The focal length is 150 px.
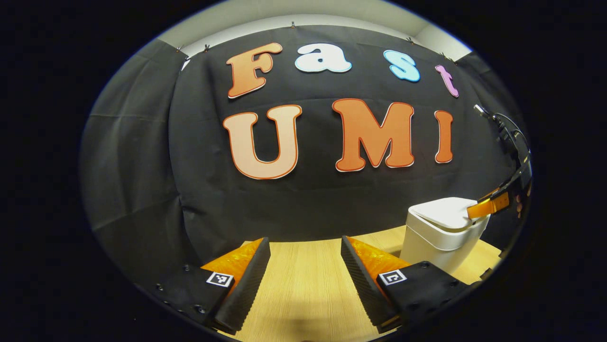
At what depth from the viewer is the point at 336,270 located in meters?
0.325

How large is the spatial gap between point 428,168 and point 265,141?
503mm

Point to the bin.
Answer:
(444, 235)

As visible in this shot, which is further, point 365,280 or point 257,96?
point 257,96

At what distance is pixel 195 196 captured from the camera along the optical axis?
35.4 cm

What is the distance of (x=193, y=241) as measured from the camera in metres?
0.330

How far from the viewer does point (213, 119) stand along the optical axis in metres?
0.352

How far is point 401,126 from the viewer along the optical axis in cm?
34.7

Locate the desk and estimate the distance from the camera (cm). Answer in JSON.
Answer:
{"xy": [303, 285], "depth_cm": 29.2}

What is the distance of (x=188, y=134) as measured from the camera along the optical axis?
0.315 meters

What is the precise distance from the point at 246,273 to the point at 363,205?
0.407 m

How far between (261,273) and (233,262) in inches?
1.14

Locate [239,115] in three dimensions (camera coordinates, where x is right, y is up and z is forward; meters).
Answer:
(-0.172, 0.181, 0.356)

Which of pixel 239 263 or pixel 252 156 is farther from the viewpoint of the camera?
pixel 252 156

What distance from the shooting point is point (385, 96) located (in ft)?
1.096

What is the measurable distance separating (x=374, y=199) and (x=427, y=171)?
8.26 inches

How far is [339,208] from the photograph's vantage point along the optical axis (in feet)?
1.373

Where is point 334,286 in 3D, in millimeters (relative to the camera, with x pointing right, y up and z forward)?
(78, -319, 277)
